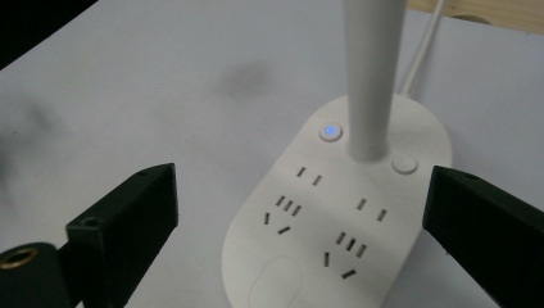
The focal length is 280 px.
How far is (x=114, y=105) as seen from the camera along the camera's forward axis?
1.086 ft

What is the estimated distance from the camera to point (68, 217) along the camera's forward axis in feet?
0.861

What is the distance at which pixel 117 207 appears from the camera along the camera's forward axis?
6.7 centimetres

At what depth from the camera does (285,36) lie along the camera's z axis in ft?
1.014

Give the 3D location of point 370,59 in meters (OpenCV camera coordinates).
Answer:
(0.039, -0.037, 0.110)

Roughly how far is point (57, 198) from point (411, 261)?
0.321 meters

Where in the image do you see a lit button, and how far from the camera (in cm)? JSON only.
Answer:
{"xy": [330, 131], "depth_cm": 19.5}

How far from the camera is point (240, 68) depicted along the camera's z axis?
0.302 m

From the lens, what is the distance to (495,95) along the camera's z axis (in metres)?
0.210

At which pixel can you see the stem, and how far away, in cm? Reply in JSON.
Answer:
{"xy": [372, 71], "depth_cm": 11.5}

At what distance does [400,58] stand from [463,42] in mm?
53

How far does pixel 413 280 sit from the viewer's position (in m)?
0.162

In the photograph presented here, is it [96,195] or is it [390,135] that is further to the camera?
[96,195]

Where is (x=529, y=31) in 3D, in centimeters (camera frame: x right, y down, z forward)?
(21.4, -10.2, 23.1)

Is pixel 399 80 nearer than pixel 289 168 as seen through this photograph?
No

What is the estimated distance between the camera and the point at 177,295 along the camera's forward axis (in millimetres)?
197

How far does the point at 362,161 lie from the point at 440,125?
0.056 m

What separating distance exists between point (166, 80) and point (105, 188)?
5.47 inches

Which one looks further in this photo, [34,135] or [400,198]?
[34,135]
